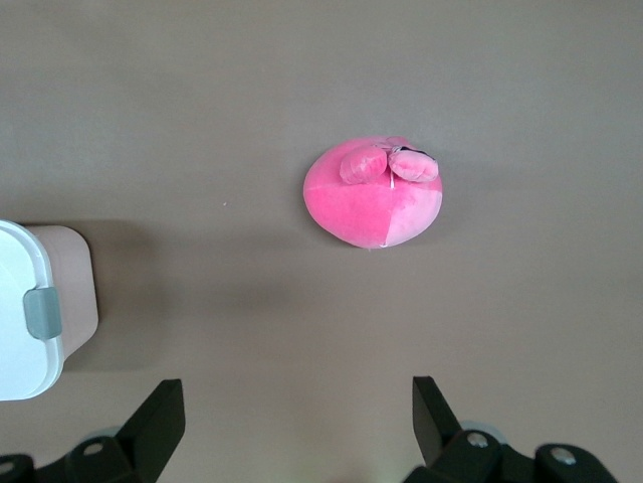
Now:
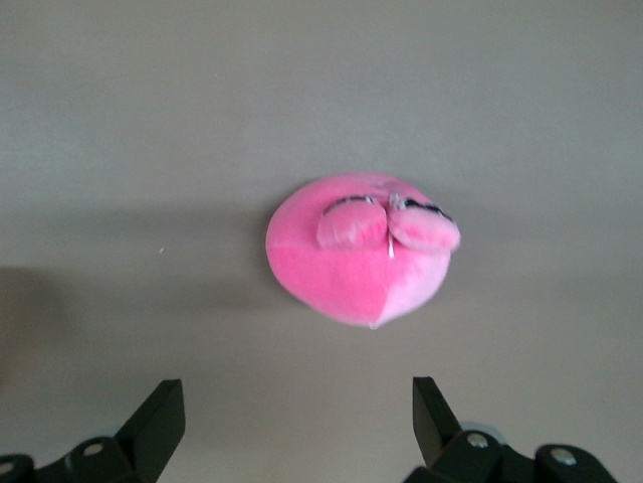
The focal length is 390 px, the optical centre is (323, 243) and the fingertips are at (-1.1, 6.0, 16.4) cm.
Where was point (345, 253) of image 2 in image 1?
[360, 187]
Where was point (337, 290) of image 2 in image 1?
[355, 216]
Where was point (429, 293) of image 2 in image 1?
[424, 219]
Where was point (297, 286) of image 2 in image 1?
[327, 217]
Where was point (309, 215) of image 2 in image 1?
[335, 164]
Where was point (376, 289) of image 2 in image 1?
[383, 212]
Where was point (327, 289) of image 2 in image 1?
[348, 215]
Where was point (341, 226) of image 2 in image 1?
[355, 162]
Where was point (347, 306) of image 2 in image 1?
[363, 228]
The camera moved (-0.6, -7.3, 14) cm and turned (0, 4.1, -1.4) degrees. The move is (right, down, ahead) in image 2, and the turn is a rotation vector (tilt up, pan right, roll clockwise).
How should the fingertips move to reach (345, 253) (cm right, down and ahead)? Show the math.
Match in image 1: (360, 187)
Lens distortion: small
Without the rotation = (360, 187) rotated by (0, -4.1, 1.4) degrees = (333, 188)
Parallax in y = 188 - 253 = -65 px
Pixels from centre = 188 - 243 = -55 px
Depth = (focal length * move down - pixels from centre * move ahead) / parallax = (390 * (-7.3) - (-55) * 14) / (-65) = (-2847 - (-770)) / (-65) = -2077 / (-65) = 32.0 cm
Right of the camera = (x - centre x) * depth / focal length = (345 - 323) * 32.0 / 390 = 1.8 cm
Down from the camera = (y - centre y) * depth / focal length = (253 - 243) * 32.0 / 390 = 0.8 cm
From the fingertips = (right, down, depth) - fingertips = (1.8, 0.8, 32.0) - (-1.1, 6.0, 16.4) = (2.9, -5.2, 15.6) cm
Would closing now pinch that exact spot? no
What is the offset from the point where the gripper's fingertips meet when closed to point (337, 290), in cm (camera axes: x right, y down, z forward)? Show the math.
Match in image 1: (355, 216)
Lens distortion: small
Without the rotation = (355, 216) rotated by (0, -4.1, 1.4) degrees = (328, 217)
Parallax in y = 217 - 290 = -73 px
Pixels from centre = 217 - 243 = -26 px
Depth = (focal length * move down - pixels from centre * move ahead) / parallax = (390 * (-7.3) - (-26) * 14) / (-73) = (-2847 - (-364)) / (-73) = -2483 / (-73) = 34.0 cm
Right of the camera = (x - centre x) * depth / focal length = (337 - 323) * 34.0 / 390 = 1.2 cm
Down from the camera = (y - centre y) * depth / focal length = (290 - 243) * 34.0 / 390 = 4.1 cm
From the fingertips = (right, down, depth) - fingertips = (1.2, 4.1, 34.0) - (-1.1, 6.0, 16.4) = (2.3, -1.9, 17.6) cm
Would closing now pinch that exact spot? no
